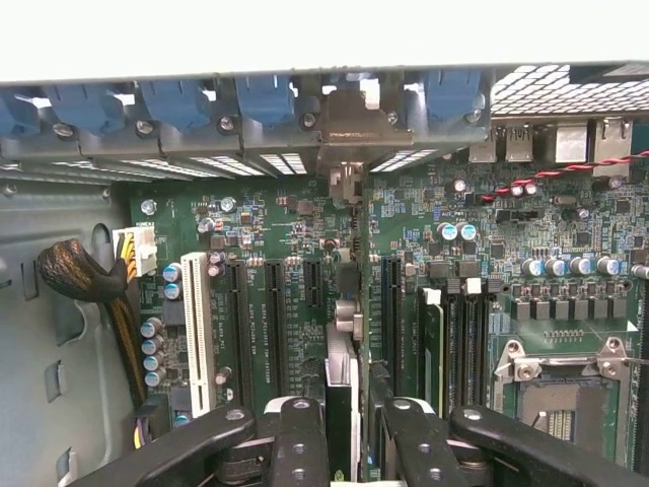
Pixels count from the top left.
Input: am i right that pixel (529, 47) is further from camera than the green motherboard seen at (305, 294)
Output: no
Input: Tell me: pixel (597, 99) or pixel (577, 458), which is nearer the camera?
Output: pixel (577, 458)
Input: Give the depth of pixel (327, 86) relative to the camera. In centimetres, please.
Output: 9.6 cm
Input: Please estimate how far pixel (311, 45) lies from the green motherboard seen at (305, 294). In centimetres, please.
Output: 16.1 cm
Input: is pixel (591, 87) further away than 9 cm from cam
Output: yes
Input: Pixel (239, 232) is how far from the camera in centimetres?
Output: 21.0 cm
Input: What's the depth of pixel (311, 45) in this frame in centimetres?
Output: 5.7 cm
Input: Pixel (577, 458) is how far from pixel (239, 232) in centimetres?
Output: 16.8 cm
